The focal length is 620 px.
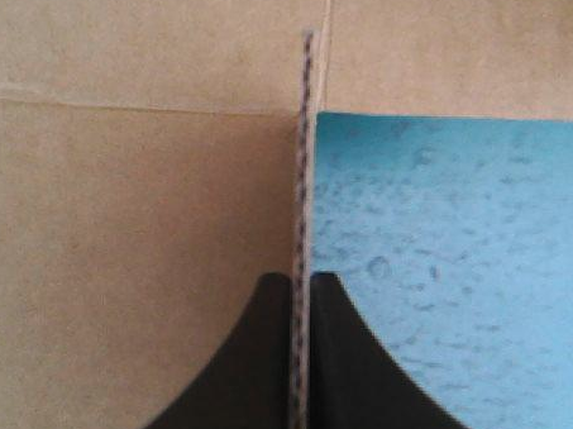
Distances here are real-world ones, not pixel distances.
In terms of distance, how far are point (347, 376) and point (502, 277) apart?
207 millimetres

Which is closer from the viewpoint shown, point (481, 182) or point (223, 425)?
point (223, 425)

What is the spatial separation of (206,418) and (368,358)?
0.025 m

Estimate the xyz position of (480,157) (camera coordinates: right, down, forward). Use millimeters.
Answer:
(84, -25, 271)

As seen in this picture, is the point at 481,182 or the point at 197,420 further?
the point at 481,182

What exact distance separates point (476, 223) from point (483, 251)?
1.2cm

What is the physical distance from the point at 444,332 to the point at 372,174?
7.3cm

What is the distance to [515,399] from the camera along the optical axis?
0.275m

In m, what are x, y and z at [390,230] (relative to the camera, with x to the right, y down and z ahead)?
(0.043, 0.007, 0.263)

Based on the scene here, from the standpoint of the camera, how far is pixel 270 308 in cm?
10.4

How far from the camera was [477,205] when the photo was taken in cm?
27.1

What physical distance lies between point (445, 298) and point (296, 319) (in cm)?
17.8

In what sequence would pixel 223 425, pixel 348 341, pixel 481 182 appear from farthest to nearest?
pixel 481 182, pixel 348 341, pixel 223 425

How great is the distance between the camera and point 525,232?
0.905 feet

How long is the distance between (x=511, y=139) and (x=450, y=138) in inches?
1.12

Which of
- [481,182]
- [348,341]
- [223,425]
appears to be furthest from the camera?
[481,182]

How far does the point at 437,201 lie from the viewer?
267 millimetres

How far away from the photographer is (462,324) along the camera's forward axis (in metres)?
0.271

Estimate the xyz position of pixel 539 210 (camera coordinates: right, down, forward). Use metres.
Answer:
(0.111, -0.002, 0.277)

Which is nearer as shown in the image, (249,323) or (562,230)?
(249,323)

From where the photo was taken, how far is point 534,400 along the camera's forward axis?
0.908 ft

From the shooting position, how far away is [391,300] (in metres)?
0.264

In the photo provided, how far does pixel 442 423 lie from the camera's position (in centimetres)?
7.4
